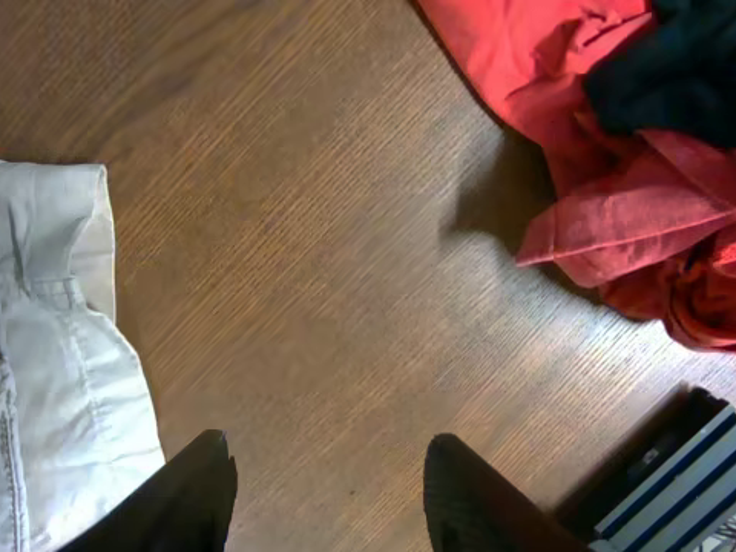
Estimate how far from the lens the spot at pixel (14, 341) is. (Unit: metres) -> 0.228 metres
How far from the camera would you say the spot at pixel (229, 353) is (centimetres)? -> 25.7 centimetres
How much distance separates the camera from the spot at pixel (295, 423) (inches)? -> 10.6 inches
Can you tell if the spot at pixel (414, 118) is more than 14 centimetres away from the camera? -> Yes
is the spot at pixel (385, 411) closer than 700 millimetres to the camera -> Yes
